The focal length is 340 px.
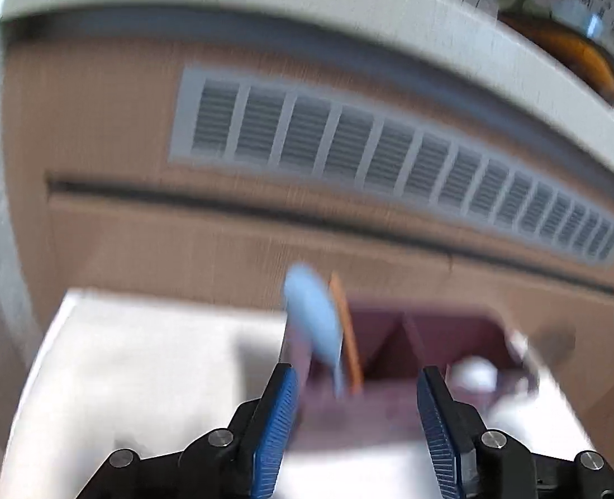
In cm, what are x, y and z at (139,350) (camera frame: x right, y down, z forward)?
(-15.2, 8.5, 27.2)

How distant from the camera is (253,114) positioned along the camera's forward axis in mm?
255

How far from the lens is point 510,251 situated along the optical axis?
13.60 inches

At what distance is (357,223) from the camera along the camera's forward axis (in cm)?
32.0

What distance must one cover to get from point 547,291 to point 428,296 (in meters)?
0.20

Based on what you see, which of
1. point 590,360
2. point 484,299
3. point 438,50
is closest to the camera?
point 438,50

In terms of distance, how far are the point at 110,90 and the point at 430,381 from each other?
0.30m

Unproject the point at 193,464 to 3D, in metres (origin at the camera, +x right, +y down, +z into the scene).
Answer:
(-0.028, 0.047, 0.064)

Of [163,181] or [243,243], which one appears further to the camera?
[243,243]

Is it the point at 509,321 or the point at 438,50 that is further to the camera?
the point at 509,321

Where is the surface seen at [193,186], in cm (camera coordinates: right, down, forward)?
(-9.9, -5.5, 28.3)

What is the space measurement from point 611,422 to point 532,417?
0.85 metres

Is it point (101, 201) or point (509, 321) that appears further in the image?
point (509, 321)

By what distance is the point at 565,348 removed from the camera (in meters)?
0.48

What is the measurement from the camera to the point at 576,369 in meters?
0.53

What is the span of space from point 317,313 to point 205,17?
232mm

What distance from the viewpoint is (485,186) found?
301 mm

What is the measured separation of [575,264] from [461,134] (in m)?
0.28

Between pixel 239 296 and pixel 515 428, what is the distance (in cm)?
32.7

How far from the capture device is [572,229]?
0.34 metres

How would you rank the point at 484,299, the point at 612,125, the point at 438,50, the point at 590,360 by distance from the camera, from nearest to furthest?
the point at 438,50, the point at 612,125, the point at 484,299, the point at 590,360

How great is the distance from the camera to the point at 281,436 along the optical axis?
0.09m

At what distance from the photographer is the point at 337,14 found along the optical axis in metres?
0.20
